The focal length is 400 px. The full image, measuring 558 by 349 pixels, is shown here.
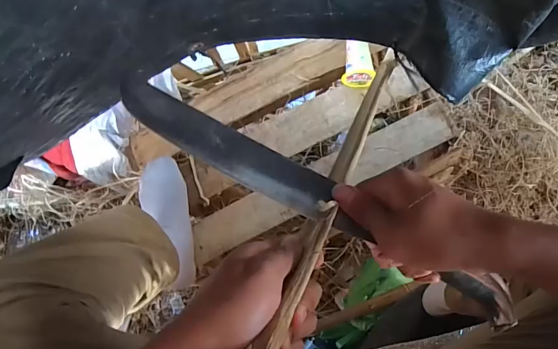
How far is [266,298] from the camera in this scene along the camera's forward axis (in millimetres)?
237

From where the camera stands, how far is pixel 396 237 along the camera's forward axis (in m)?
0.265

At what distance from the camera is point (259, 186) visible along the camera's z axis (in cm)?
31.7

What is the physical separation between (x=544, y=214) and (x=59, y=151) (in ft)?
4.187

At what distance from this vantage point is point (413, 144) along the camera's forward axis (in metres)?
0.744

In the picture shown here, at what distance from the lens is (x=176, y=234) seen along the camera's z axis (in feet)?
2.403

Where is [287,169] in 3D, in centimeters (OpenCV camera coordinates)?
(0.7, -0.4, 31.8)

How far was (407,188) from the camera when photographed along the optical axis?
0.276 metres

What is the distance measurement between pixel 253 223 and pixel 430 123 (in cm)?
40.2

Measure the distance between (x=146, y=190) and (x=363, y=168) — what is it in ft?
1.438

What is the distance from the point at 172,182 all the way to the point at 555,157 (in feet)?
3.457

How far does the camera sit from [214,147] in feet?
1.068

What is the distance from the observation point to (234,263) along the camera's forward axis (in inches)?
9.98

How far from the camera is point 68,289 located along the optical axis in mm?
371

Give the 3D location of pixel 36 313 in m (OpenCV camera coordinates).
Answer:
(-0.242, 0.123, 0.318)

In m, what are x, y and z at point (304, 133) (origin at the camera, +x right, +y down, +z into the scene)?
(0.050, -0.082, 0.789)
